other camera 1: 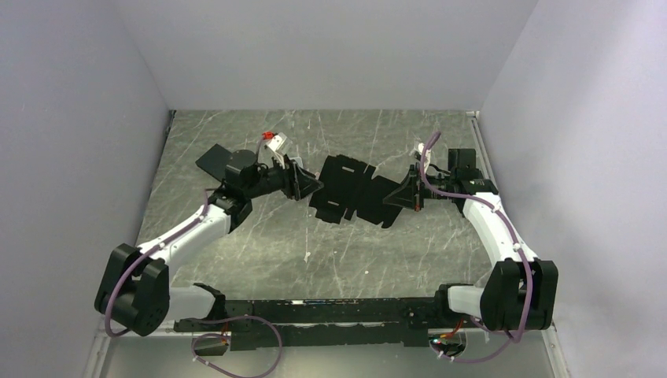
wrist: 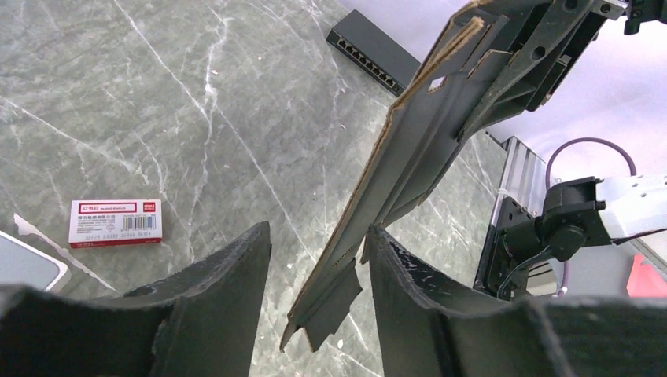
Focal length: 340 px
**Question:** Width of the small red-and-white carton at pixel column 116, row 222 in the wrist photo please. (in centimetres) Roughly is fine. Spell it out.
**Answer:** Four centimetres

